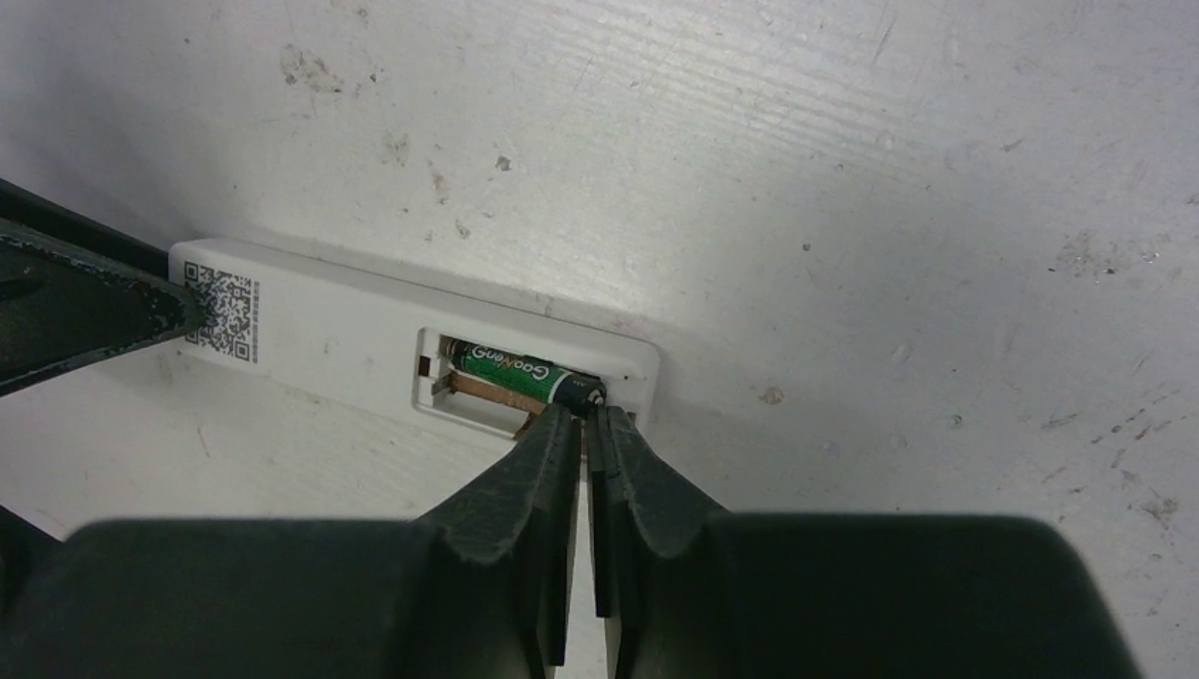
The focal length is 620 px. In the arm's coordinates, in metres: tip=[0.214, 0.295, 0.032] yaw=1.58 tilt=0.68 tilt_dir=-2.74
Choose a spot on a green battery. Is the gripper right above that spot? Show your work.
Green battery: pixel (530, 375)
Where the gripper would land: (588, 407)
Offset right in the picture ≈ -0.016 m
Offset up in the picture ≈ 0.005 m
Picture right, in the arm's axes = (cos(yaw), sin(yaw)) = (cos(1.58), sin(1.58)) = (-0.009, 1.000)
Picture up, in the arm's axes = (-sin(yaw), cos(yaw)) = (-1.000, -0.009)
Move = offset right · picture right + offset up · picture up = -0.016 · (-0.009, 1.000) + 0.005 · (-1.000, -0.009) = (-0.005, -0.016) m
New position = tip + move = (0.214, 0.295) + (-0.005, -0.016) = (0.209, 0.279) m
Length of the move = √((-0.005)² + (-0.016)²) = 0.017 m
Lined up (within 0.02 m)? 0.017 < 0.02, so yes
